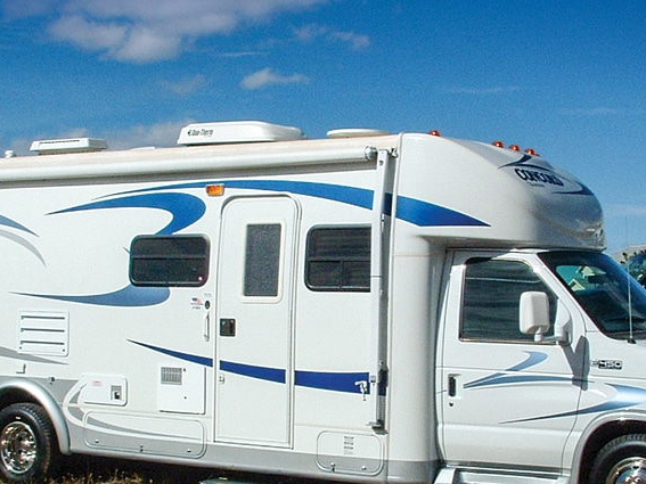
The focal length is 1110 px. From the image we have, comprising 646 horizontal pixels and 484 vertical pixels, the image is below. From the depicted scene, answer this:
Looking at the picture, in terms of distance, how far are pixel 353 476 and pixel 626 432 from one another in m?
1.96

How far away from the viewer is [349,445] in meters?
8.10

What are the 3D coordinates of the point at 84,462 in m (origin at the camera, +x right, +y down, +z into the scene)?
(-2.27, 2.11, 10.40)

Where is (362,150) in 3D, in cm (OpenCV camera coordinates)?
(29, -67, 821)

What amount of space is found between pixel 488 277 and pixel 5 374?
438cm

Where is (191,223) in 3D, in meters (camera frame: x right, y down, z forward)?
(-1.06, -0.15, 8.91)

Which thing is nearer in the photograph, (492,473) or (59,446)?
(492,473)

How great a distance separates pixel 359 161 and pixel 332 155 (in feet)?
0.72

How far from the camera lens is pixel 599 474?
25.0 feet

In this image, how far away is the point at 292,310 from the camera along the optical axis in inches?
330

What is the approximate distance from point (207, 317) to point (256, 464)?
1.22m

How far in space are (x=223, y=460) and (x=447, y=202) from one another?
8.81 ft

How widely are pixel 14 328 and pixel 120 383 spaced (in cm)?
122

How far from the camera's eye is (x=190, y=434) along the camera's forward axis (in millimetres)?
8764

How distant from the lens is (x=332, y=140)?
857 centimetres

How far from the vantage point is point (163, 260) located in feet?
29.6

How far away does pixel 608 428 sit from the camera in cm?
762

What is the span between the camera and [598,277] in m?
8.18

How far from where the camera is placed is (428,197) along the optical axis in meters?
8.07
